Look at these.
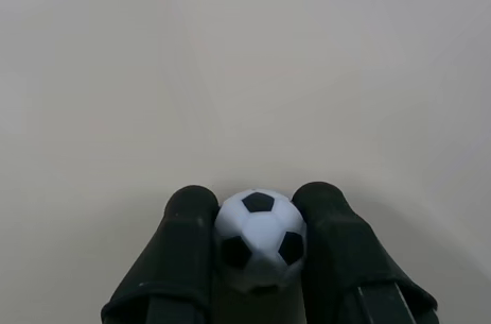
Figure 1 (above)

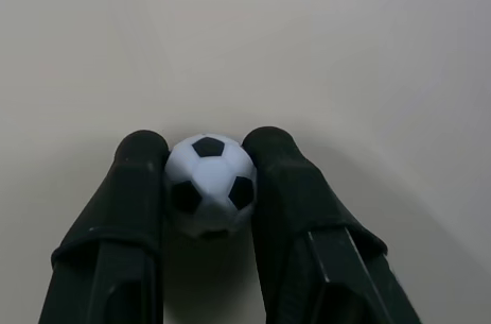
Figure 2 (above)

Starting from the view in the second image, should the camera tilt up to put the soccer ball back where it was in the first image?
yes
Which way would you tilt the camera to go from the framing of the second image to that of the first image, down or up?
up
